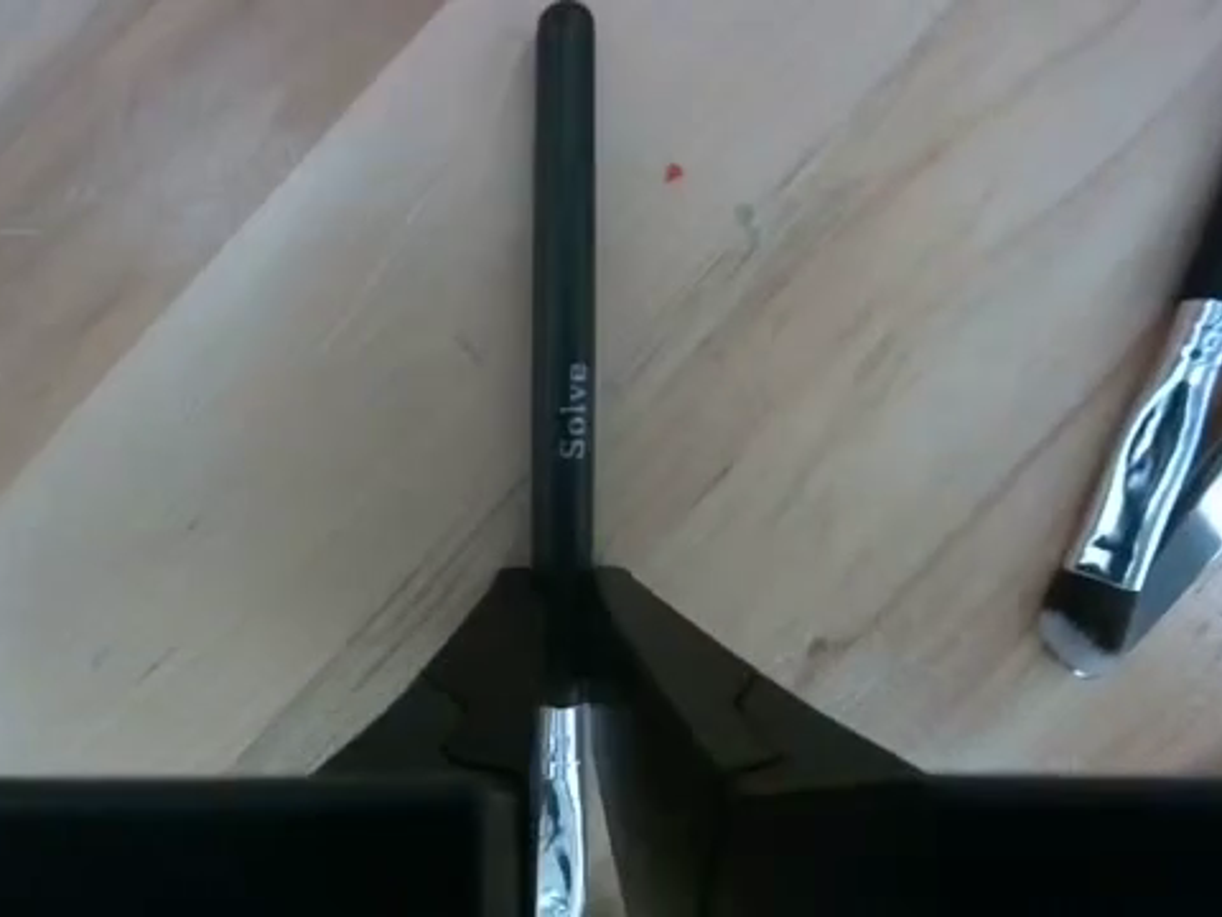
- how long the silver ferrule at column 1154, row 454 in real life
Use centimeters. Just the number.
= 3.3
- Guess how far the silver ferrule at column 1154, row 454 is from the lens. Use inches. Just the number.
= 3.7
